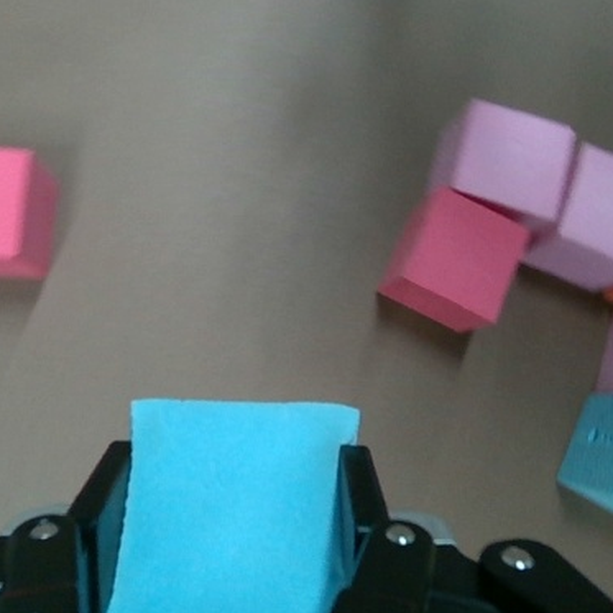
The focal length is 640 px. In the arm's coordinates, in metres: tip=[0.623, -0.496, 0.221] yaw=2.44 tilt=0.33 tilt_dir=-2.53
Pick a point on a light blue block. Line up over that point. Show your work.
Light blue block: at (227, 511)
Where the gripper would land: (237, 497)
Error right in the image ~ -0.003 m
Error up in the image ~ 0.000 m
Image right, in the arm's axes = (cos(yaw), sin(yaw)) = (cos(2.44), sin(2.44)) = (-0.764, 0.645)
Image up, in the arm's axes = (-sin(yaw), cos(yaw)) = (-0.645, -0.764)
Move = error right * image right + error up * image up = -0.003 * (-0.764, 0.645) + 0.000 * (-0.645, -0.764) = (0.002, -0.002) m
Target = tip + move = (0.623, -0.496) + (0.002, -0.002) = (0.625, -0.498) m
Distance to move = sqrt(0.002**2 + (-0.002)**2) = 0.003 m
Already lined up (within 0.02 m)? 0.003 < 0.02, so yes
